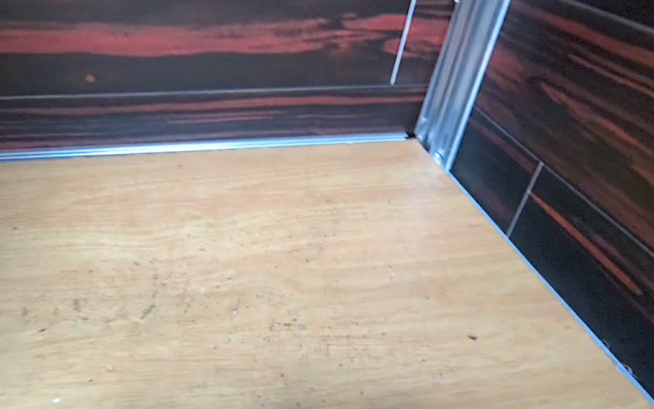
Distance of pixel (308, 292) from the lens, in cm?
Approximately 28.5 cm

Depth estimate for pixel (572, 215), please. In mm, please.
Approximately 379 mm

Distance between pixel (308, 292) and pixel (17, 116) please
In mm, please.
Approximately 333 mm

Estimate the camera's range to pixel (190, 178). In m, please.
Approximately 0.367 m

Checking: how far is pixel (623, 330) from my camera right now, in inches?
Approximately 13.4 in

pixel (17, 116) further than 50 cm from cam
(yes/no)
No

